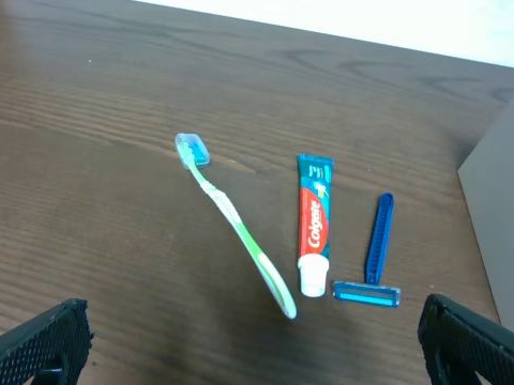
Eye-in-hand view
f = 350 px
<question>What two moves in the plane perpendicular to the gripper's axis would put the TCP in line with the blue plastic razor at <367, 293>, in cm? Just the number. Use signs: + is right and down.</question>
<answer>[+8.4, +9.7]</answer>
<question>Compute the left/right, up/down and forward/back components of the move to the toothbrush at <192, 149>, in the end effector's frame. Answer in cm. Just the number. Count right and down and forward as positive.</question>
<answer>[-5.0, +3.2, +23.2]</answer>
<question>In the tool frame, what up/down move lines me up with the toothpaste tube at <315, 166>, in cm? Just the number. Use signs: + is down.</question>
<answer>+4.5</answer>
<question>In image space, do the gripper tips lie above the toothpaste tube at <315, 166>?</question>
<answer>no</answer>
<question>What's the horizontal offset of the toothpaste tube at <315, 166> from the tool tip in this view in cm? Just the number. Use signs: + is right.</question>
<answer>+6.2</answer>
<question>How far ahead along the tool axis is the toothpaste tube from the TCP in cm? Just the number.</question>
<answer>22.5</answer>
